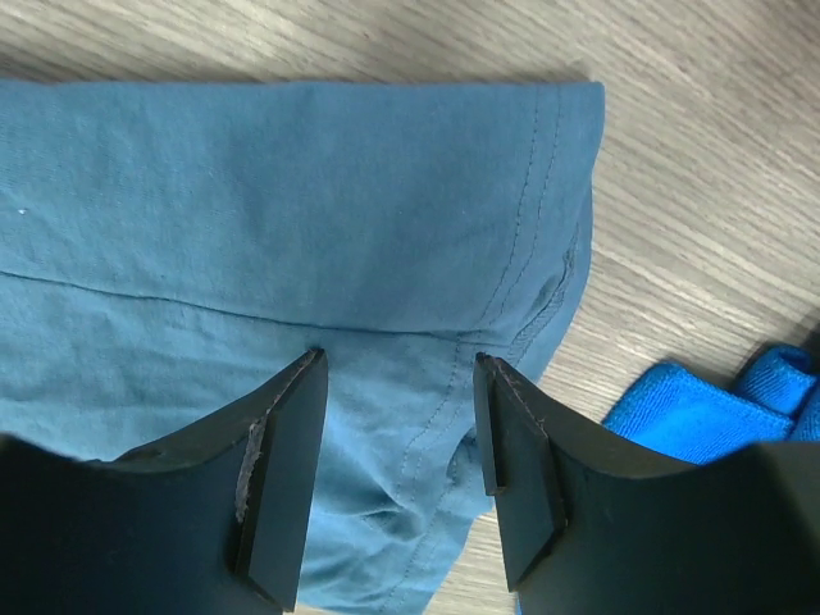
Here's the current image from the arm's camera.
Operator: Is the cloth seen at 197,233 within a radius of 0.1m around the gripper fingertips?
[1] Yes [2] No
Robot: [1] Yes
